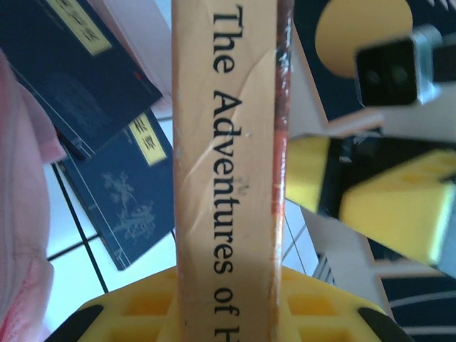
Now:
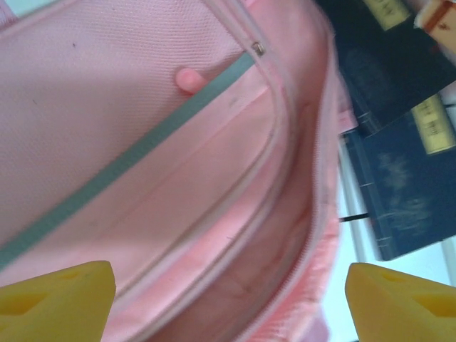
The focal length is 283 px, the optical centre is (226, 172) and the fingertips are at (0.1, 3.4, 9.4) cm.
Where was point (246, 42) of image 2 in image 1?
out of view
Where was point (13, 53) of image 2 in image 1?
out of view
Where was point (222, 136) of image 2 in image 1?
out of view
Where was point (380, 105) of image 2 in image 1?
[94, 128]
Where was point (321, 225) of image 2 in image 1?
[14, 280]
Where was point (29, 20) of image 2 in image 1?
out of view
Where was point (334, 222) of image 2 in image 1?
[34, 270]
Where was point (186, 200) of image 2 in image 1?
out of view
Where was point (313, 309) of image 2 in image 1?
out of view
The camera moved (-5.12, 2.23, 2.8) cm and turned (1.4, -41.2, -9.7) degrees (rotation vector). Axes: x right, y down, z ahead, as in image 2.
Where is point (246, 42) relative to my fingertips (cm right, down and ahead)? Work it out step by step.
Match in image 1: out of view, so can't triangulate
Estimated depth ≈ 19.0 cm
Right of the camera = (x - centre x) · depth / focal length = (246 - 226) · 19.0 / 283 = 1.3 cm
Down from the camera = (y - centre y) · depth / focal length = (42 - 172) · 19.0 / 283 = -8.7 cm
From the fingertips = (right, down, depth) - fingertips = (1.3, -8.7, 19.0) - (0.1, 3.4, 9.4) = (1.2, -12.1, 9.6) cm
If I closed now, would that point be between the fingertips? no
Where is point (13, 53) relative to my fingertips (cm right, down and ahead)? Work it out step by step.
Match in image 1: out of view, so can't triangulate
Estimated depth ≈ 14.5 cm
Right of the camera ≈ -11.1 cm
Down from the camera ≈ -6.2 cm
From the fingertips = (right, down, depth) - fingertips = (-11.1, -6.2, 14.5) - (0.1, 3.4, 9.4) = (-11.2, -9.6, 5.1) cm
If I closed now, would that point be between the fingertips? no
